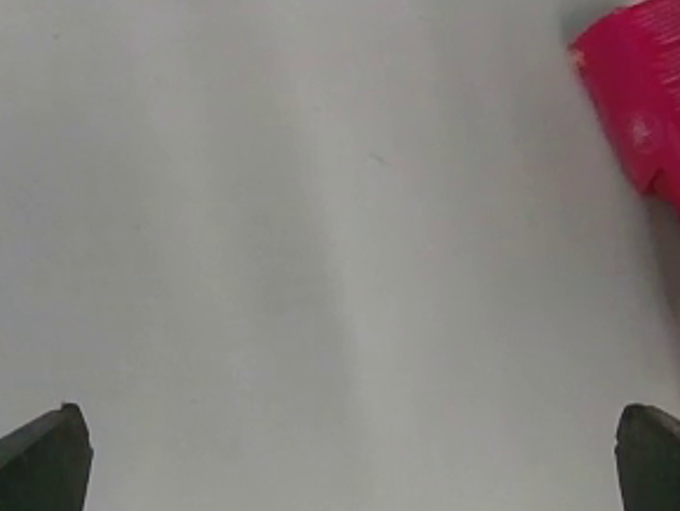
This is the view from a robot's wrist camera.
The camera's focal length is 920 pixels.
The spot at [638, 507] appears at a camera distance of 0.135 meters.
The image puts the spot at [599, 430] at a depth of 0.342 meters.
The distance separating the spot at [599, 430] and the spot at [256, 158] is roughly 0.163 meters.
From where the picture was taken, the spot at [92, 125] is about 0.305 meters away.
